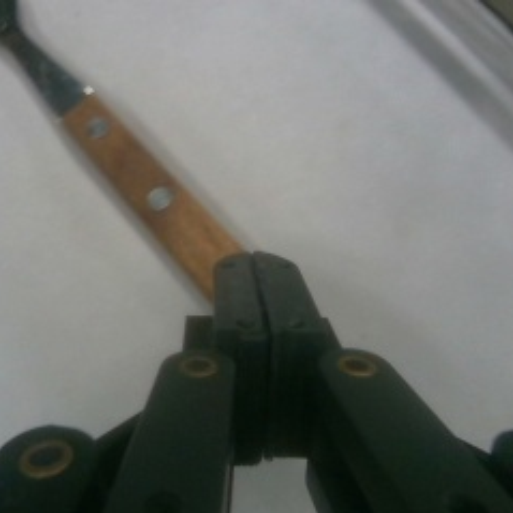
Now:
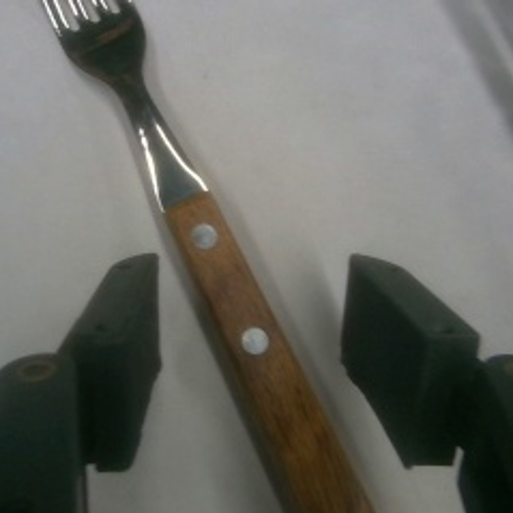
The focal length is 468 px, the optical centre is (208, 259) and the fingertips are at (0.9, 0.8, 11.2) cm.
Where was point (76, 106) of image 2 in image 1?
out of view
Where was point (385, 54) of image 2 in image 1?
out of view
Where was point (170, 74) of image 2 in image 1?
[45, 17]
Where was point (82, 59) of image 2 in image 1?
out of view
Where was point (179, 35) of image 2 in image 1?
out of view
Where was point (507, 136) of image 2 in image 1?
out of view
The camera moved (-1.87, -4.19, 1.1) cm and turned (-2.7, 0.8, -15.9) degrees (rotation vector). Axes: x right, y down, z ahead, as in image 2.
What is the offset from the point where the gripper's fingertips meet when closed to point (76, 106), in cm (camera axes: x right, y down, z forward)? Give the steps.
In image 1: out of view, so can't triangulate
Depth by eye ≈ 13.0 cm
Right of the camera = (x − centre x) × depth ÷ focal length = (76 − 208) × 13.0 ÷ 468 = -3.7 cm
Down from the camera = (y − centre y) × depth ÷ focal length = (106 − 259) × 13.0 ÷ 468 = -4.2 cm
From the fingertips = (right, down, depth) − fingertips = (-3.7, -4.2, 13.0) − (0.9, 0.8, 11.2) = (-4.6, -5.0, 1.8) cm
Between the fingers? no
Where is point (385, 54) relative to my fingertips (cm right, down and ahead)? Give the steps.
In image 1: out of view, so can't triangulate
Depth by eye ≈ 13.1 cm
Right of the camera = (x − centre x) × depth ÷ focal length = (385 − 208) × 13.1 ÷ 468 = 5.0 cm
Down from the camera = (y − centre y) × depth ÷ focal length = (54 − 259) × 13.1 ÷ 468 = -5.7 cm
From the fingertips = (right, down, depth) − fingertips = (5.0, -5.7, 13.1) − (0.9, 0.8, 11.2) = (4.1, -6.5, 1.9) cm
Between the fingers? no
